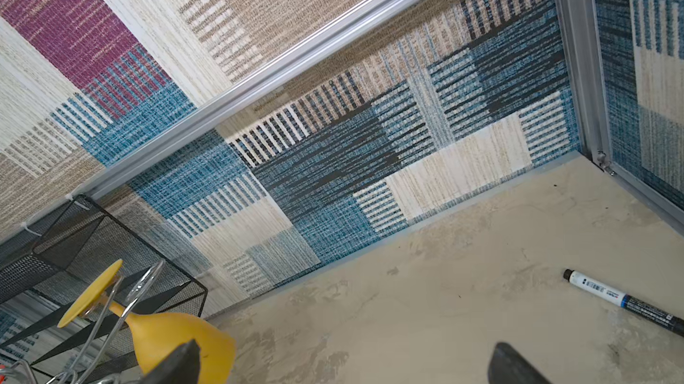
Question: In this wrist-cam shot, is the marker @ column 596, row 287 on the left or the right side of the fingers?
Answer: right

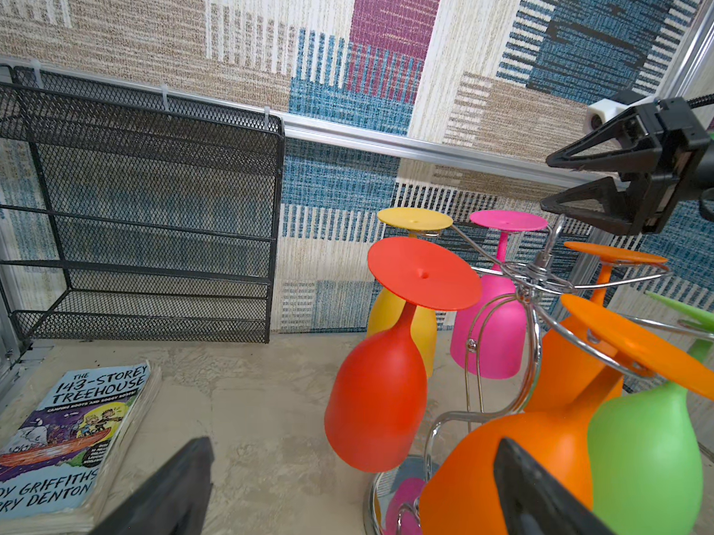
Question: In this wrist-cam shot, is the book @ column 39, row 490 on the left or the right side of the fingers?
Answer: left

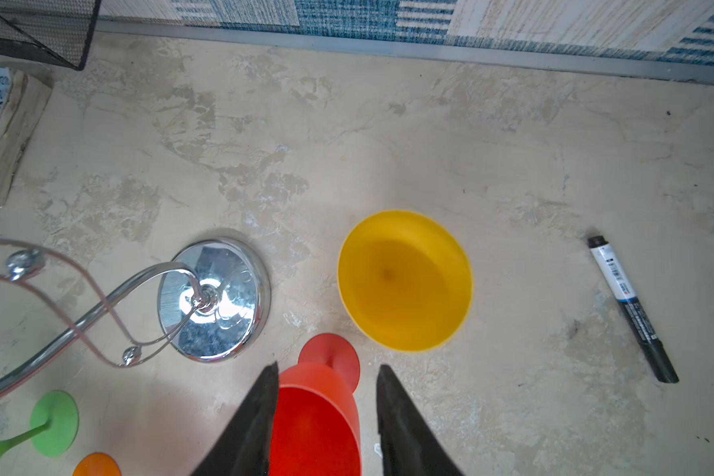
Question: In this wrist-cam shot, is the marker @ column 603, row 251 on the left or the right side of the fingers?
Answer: right

